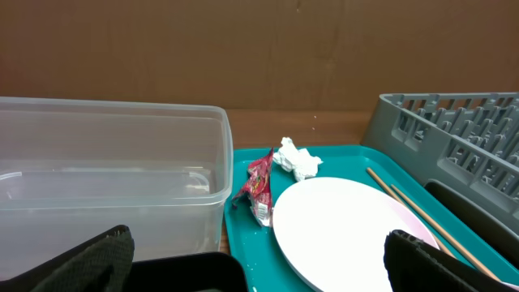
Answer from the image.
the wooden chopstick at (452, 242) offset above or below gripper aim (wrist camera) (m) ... down by 0.18
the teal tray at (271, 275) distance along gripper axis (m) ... 0.11
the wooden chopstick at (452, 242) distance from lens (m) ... 0.32
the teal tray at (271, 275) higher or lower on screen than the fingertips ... lower
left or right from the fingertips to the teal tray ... right
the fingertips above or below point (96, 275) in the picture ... above
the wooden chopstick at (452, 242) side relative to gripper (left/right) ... right
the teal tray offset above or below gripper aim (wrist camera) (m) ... down by 0.16
